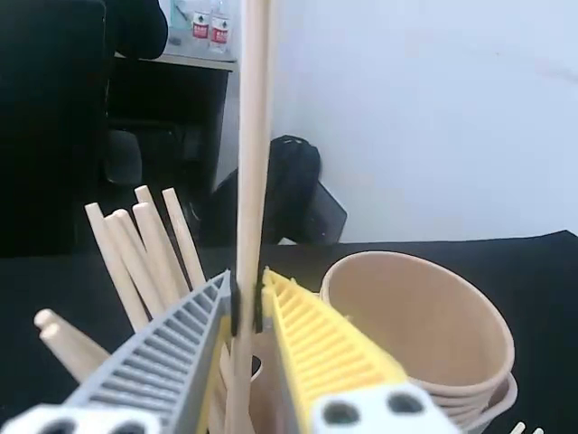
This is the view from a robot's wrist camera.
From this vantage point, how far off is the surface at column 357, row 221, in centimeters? 105.5 centimeters
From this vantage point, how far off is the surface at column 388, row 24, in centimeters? 90.8 centimeters
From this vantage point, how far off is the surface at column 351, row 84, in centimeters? 104.3 centimeters
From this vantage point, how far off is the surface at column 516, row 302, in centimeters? 51.8 centimeters
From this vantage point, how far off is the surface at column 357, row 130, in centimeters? 103.5 centimeters
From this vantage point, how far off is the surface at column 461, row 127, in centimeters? 74.5 centimeters
